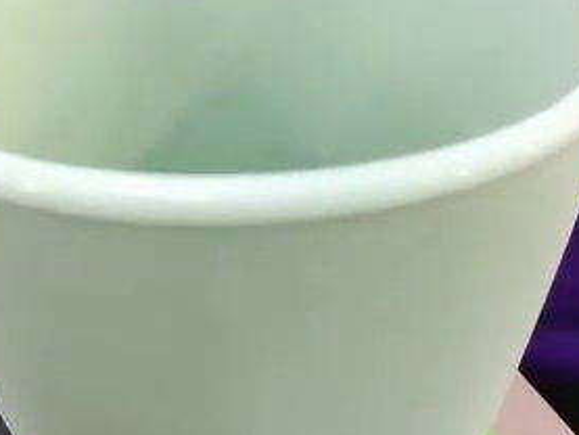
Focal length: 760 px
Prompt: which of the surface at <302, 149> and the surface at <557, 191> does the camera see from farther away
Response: surface at <302, 149>

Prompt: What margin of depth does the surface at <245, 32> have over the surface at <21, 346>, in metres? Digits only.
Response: 0.050

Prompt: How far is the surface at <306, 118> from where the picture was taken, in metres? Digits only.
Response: 0.122

